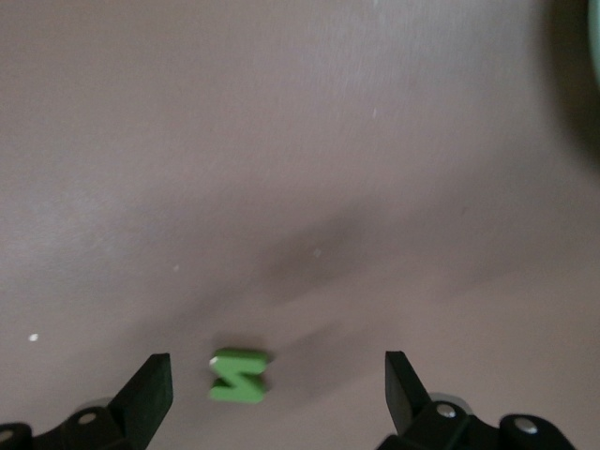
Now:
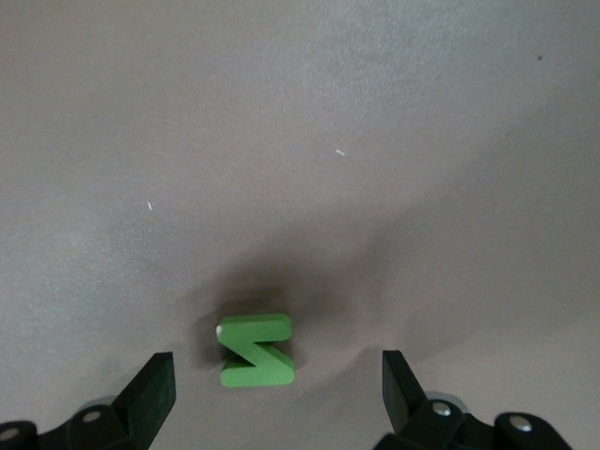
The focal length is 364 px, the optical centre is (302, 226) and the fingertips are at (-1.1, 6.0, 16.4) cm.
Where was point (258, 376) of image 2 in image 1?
[236, 395]
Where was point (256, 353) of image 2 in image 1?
[237, 381]
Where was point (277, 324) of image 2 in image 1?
[256, 362]
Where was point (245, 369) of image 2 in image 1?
[228, 389]
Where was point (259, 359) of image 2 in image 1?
[238, 385]
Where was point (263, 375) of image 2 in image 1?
[240, 395]
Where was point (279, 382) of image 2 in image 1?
[250, 402]
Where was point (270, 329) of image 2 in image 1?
[250, 365]
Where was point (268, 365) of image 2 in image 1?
[244, 390]
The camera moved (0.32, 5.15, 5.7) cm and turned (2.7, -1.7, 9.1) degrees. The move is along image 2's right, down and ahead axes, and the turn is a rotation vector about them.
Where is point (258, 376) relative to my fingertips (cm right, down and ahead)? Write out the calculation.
In image 1: (236, 395)
Lens distortion: small
Corrected for the turn = (236, 395) rotated by (-2.7, 1.7, -9.1) degrees = (275, 423)
Parallax in y = 423 - 376 = 47 px
Pixels from centre = 423 - 226 = 197 px
Depth = (focal length * move down - pixels from centre * move ahead) / parallax = (364 * 5.15 - 197 * 5.7) / 47 = (1874.6 - 1122.9) / 47 = 751.7 / 47 = 16.0 cm
Right of the camera = (x - centre x) * depth / focal length = (258 - 302) * 16.0 / 364 = -1.9 cm
Down from the camera = (y - centre y) * depth / focal length = (376 - 226) * 16.0 / 364 = 6.6 cm
From the fingertips = (right, down, depth) - fingertips = (-1.9, 6.6, 16.0) - (-1.1, 6.0, 16.4) = (-0.8, 0.6, -0.4) cm
Would closing now pinch that exact spot? yes
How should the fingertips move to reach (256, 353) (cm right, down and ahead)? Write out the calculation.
In image 1: (237, 381)
Lens distortion: small
Corrected for the turn = (237, 381) rotated by (-2.7, 1.7, -9.1) degrees = (274, 409)
Parallax in y = 409 - 353 = 56 px
Pixels from centre = 409 - 226 = 183 px
Depth = (focal length * move down - pixels from centre * move ahead) / parallax = (364 * 5.15 - 183 * 5.7) / 56 = (1874.6 - 1043.1) / 56 = 831.5 / 56 = 14.8 cm
Right of the camera = (x - centre x) * depth / focal length = (256 - 302) * 14.8 / 364 = -1.9 cm
Down from the camera = (y - centre y) * depth / focal length = (353 - 226) * 14.8 / 364 = 5.2 cm
From the fingertips = (right, down, depth) - fingertips = (-1.9, 5.2, 14.8) - (-1.1, 6.0, 16.4) = (-0.8, -0.8, -1.6) cm
Would closing now pinch that exact spot? yes
